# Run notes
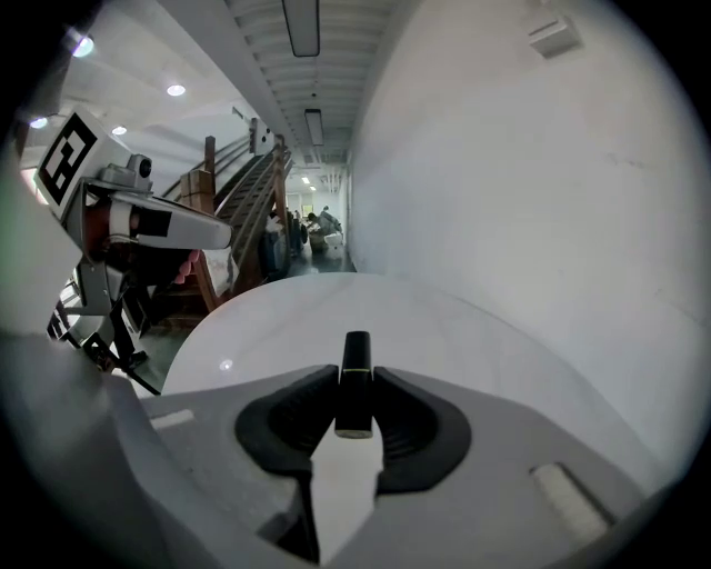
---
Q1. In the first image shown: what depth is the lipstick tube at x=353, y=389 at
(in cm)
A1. 9.9 centimetres

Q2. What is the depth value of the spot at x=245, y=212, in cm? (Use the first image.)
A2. 158.2 centimetres

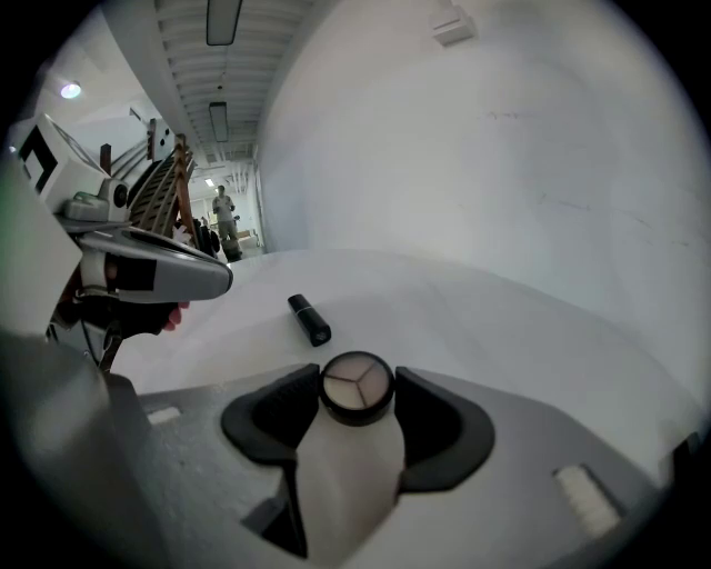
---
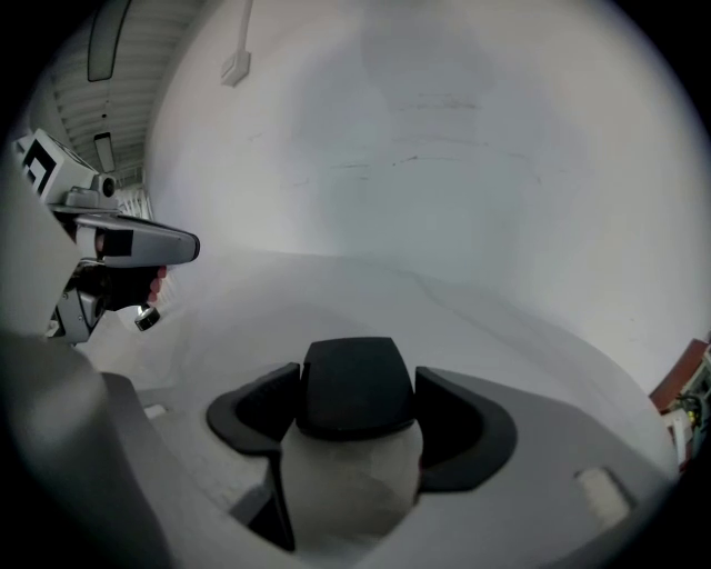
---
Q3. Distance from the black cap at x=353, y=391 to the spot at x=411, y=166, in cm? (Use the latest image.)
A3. 29.2 centimetres

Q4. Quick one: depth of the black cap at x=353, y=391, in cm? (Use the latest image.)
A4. 9.4 centimetres

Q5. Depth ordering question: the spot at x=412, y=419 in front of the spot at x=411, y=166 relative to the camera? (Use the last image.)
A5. yes

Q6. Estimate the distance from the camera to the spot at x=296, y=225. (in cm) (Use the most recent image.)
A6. 37.2 centimetres

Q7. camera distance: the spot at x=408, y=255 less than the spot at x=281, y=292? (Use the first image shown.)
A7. no

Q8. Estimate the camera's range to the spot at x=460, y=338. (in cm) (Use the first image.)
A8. 23.2 centimetres

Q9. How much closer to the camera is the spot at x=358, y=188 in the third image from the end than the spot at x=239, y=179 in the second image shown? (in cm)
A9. 96.0 centimetres

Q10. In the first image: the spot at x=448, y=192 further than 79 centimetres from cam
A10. no

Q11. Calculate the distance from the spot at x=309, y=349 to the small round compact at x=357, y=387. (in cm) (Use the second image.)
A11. 6.7 centimetres

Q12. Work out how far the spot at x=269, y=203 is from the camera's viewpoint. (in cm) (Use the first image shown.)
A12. 221.4 centimetres

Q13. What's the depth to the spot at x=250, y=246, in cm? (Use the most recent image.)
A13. 49.1 centimetres

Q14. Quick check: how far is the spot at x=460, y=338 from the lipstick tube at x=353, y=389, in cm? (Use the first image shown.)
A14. 21.3 centimetres

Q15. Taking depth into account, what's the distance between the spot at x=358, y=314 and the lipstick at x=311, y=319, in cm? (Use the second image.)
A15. 6.0 centimetres

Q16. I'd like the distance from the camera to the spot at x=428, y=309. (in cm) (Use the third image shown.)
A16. 19.7 centimetres

